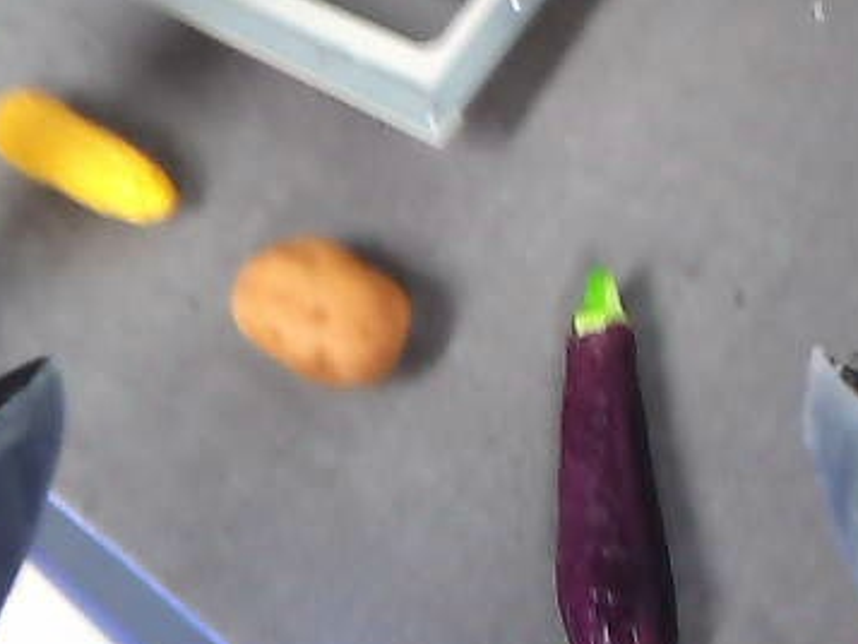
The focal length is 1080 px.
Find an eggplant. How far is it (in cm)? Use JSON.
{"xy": [611, 496], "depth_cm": 44.0}
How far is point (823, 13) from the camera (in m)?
0.538
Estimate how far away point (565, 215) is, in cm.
53.5
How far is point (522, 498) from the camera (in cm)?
48.3
